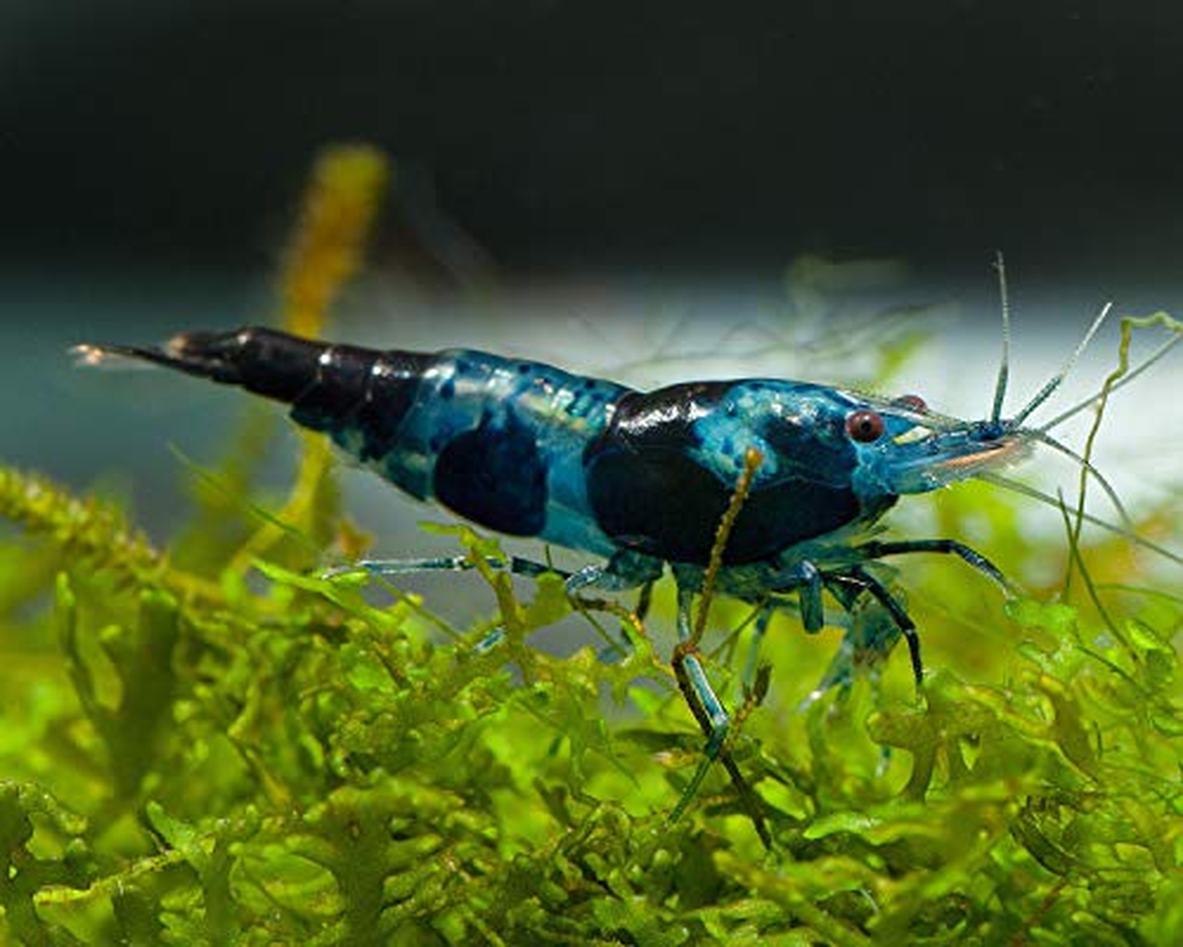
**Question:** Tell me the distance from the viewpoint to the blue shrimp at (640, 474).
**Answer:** About 2.2 inches.

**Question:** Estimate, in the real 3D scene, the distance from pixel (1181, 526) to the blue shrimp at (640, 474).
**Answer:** About 0.9 inches.

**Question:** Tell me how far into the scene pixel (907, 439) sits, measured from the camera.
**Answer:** About 2.2 inches.

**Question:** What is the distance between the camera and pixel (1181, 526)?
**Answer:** About 2.8 inches.

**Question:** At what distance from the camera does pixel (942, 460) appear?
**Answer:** About 2.1 inches.

